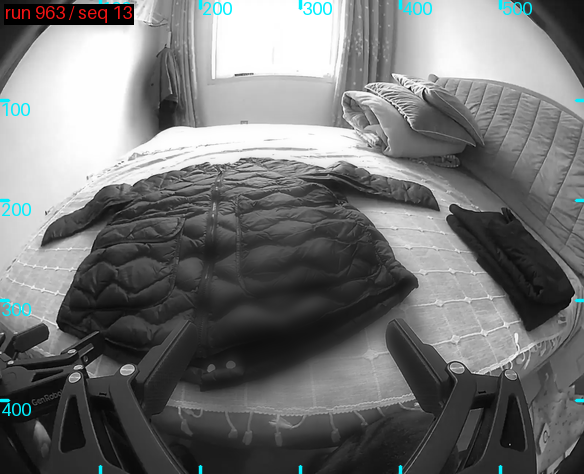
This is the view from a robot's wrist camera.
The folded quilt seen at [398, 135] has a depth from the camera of 88.8cm.
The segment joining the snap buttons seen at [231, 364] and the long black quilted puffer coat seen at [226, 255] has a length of 16.3cm.
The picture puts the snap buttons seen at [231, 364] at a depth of 22.3cm.
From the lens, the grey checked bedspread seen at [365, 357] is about 24.5cm away.
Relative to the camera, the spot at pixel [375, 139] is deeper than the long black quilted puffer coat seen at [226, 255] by 68.3cm.
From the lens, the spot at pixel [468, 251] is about 43.3cm away.
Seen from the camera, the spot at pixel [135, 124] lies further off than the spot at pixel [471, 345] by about 135.5cm.
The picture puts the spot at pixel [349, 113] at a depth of 123.6cm.
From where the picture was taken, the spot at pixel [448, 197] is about 66.7cm away.
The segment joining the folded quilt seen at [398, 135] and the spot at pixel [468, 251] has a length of 73.7cm.
